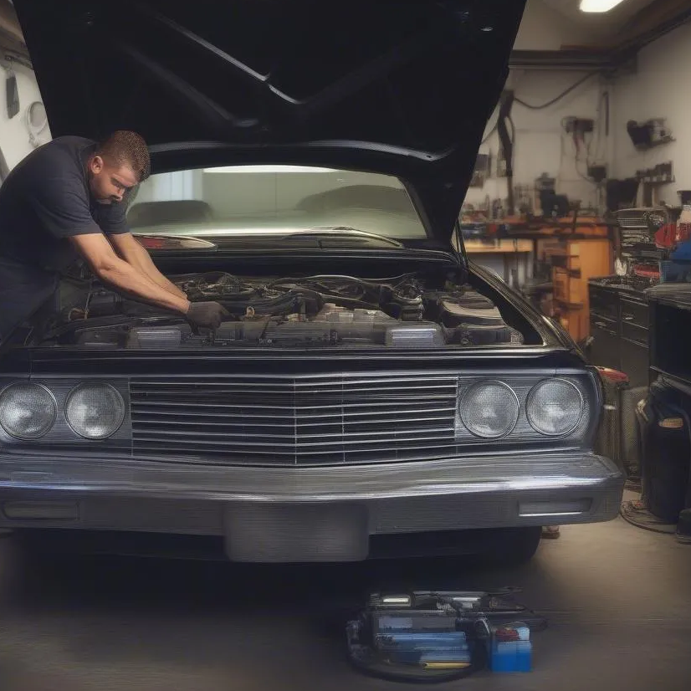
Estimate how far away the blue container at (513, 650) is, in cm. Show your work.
Endpoints: (510, 622), (510, 673)
Physical span ≈ 11.8 cm
Span in the image = 673 - 622 = 51 px
Focal length ≈ 880 px
Depth = focal length · physical span / span in the image = 880 · 11.8 / 51 = 203.6 cm
